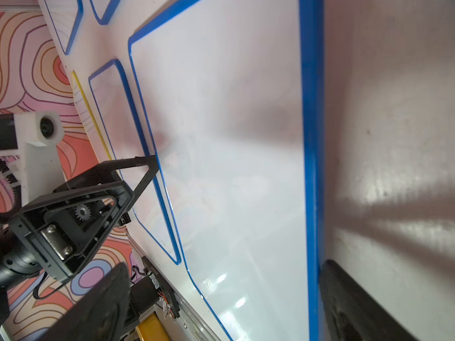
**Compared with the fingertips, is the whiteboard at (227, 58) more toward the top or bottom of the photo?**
top

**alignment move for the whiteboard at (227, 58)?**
0.1 centimetres to the left; 7.4 centimetres up

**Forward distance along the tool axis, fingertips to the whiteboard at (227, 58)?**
7.4 centimetres

